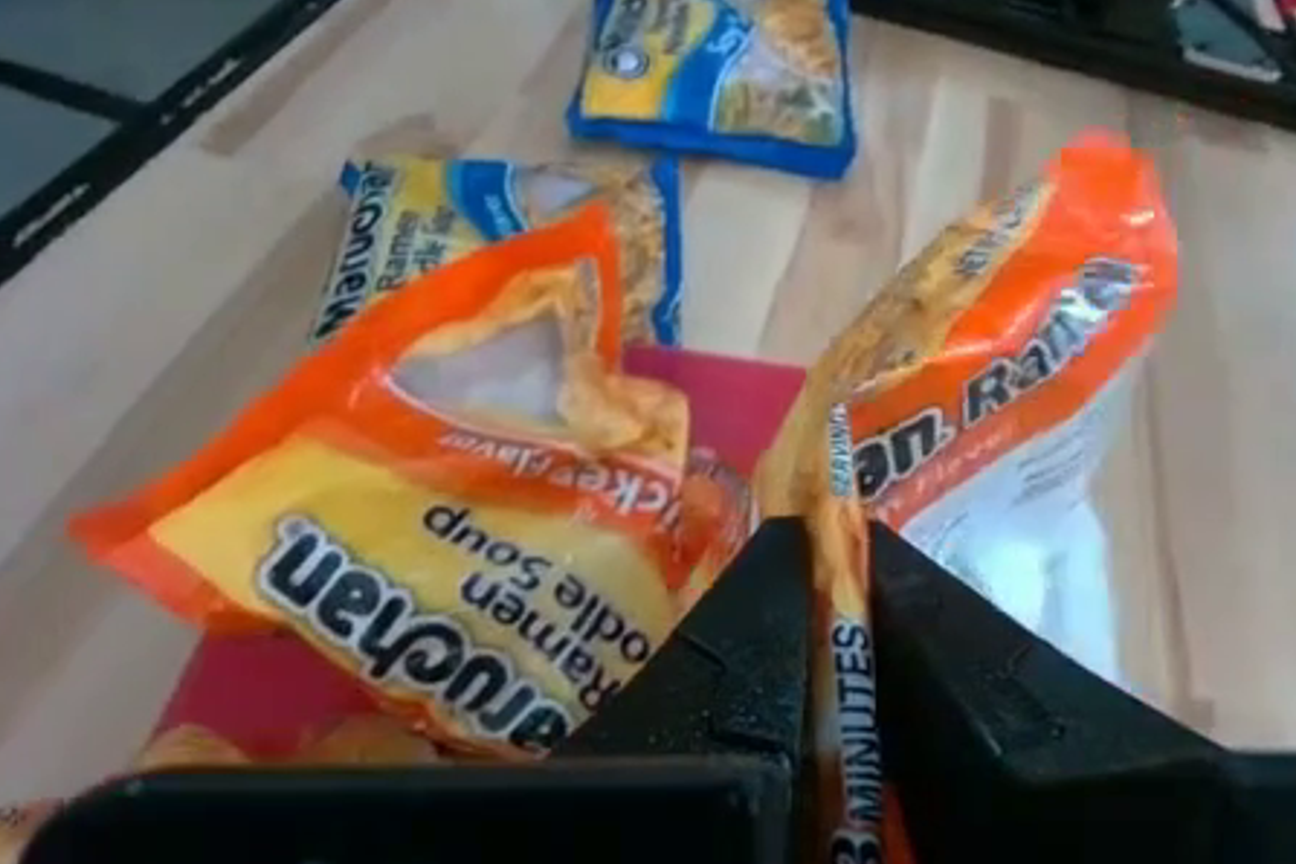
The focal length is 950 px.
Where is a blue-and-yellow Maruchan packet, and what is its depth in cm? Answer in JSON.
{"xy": [717, 56], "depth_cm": 39.5}
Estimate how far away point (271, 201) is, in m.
0.334
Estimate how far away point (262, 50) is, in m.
0.391
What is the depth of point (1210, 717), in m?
0.262
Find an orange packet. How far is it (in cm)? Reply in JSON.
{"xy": [421, 514], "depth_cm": 17.7}
